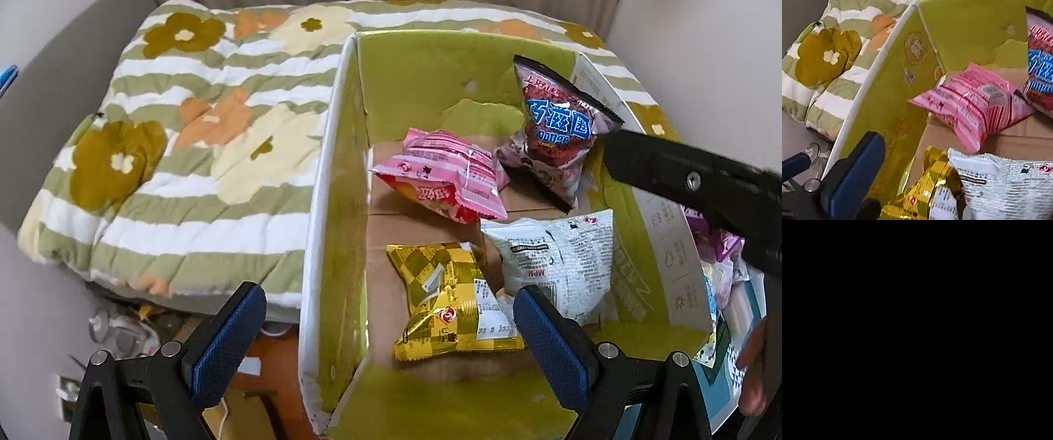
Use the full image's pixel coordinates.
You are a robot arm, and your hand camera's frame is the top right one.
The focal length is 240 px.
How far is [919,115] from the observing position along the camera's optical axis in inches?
12.71

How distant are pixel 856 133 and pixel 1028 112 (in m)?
0.20

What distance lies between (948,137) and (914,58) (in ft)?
0.37

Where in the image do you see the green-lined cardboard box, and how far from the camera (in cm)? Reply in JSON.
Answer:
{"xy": [1011, 22], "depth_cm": 25.5}

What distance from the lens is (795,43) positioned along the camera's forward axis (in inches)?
34.84

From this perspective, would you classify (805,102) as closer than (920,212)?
No

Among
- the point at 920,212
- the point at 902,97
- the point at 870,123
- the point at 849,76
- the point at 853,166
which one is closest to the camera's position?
the point at 853,166

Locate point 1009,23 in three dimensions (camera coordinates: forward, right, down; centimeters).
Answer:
(25.8, 11.0, -10.4)

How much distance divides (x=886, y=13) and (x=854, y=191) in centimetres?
86.4

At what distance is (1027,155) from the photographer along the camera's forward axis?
245 millimetres

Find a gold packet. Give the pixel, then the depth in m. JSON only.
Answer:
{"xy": [926, 198], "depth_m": 0.221}

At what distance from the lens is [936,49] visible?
34.0 centimetres

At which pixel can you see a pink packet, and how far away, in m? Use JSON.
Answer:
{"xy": [976, 110], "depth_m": 0.245}

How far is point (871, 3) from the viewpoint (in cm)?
89.1

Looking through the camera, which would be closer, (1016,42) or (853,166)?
(853,166)

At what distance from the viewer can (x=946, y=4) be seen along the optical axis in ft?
0.93

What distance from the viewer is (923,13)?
306 mm

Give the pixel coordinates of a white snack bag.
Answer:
[1011,198]

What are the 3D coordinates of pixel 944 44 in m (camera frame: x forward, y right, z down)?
(0.330, 0.038, -0.093)

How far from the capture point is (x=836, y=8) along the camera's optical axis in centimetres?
97.5

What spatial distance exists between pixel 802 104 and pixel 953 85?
0.73 meters
